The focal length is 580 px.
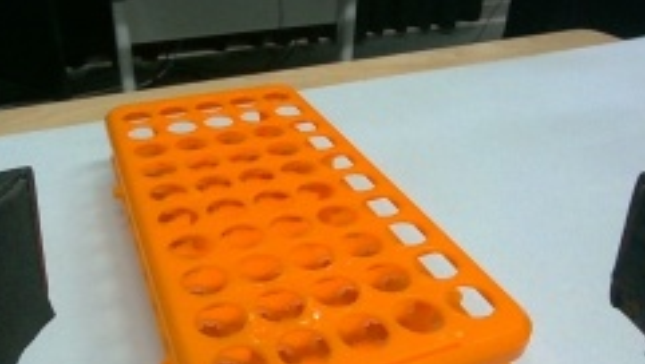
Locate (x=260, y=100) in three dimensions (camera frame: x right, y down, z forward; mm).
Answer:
(-41, -53, 375)

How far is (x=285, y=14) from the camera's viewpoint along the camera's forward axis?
1.929 meters

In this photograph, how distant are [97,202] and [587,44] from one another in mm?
621

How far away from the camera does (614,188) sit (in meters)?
0.397

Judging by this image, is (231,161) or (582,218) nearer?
(231,161)

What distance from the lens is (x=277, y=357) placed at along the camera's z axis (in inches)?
7.67

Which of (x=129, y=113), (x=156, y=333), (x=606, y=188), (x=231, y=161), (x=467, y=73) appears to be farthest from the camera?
(x=467, y=73)

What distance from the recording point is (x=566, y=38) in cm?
74.0

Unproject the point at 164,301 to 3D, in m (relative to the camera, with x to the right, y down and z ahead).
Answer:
(-0.059, 0.045, 0.215)

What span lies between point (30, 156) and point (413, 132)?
280mm

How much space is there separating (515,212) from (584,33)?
0.502 meters

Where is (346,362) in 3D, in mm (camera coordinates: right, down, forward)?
(7, 60, 194)

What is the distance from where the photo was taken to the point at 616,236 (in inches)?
13.78

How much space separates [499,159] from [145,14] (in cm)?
153.3

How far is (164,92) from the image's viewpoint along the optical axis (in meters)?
0.539

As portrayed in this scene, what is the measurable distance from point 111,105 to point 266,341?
370 millimetres

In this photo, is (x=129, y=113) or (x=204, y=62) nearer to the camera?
(x=129, y=113)

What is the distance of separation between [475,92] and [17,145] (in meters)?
0.380

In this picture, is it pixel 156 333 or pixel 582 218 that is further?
pixel 582 218

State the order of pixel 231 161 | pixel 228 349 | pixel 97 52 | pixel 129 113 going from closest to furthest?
pixel 228 349, pixel 231 161, pixel 129 113, pixel 97 52

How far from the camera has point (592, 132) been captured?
0.469 metres

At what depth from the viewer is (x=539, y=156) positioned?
1.410ft

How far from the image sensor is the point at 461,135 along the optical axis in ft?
1.490
